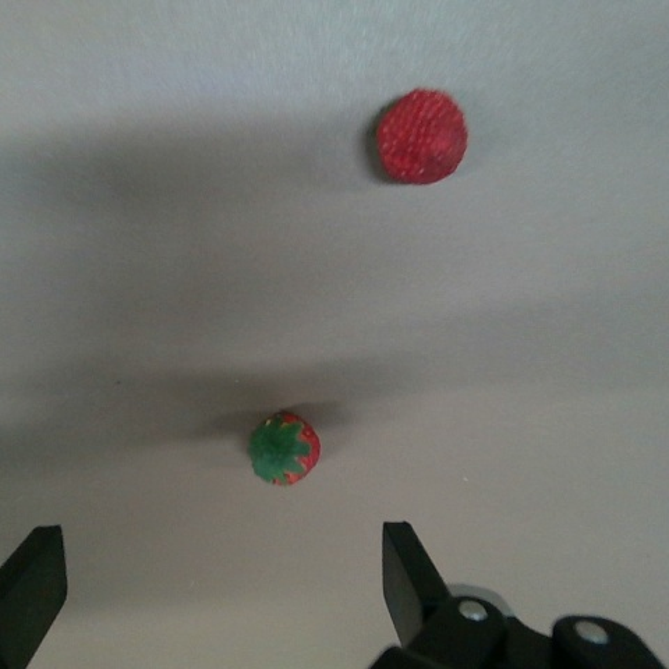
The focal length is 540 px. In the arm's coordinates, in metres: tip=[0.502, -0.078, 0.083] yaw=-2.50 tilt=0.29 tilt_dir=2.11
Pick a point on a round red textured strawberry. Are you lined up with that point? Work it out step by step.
Round red textured strawberry: pixel (286, 446)
Spot straight below the gripper: (239, 392)
Gap right in the picture ≈ 0.021 m
Gap up in the picture ≈ -0.017 m
Picture right, in the arm's axes = (cos(yaw), sin(yaw)) = (cos(-2.50), sin(-2.50)) = (-0.801, -0.598)
Picture up, in the arm's axes = (-sin(yaw), cos(yaw)) = (0.598, -0.801)
Move = gap right · picture right + gap up · picture up = 0.021 · (-0.801, -0.598) + (-0.017) · (0.598, -0.801) = (-0.027, 0.001) m
New position = tip + move = (0.502, -0.078) + (-0.027, 0.001) = (0.475, -0.077) m
Distance to move = √((-0.027)² + 0.001²) = 0.027 m
Lined up (within 0.02 m)? 0.027 ≥ 0.02, so no
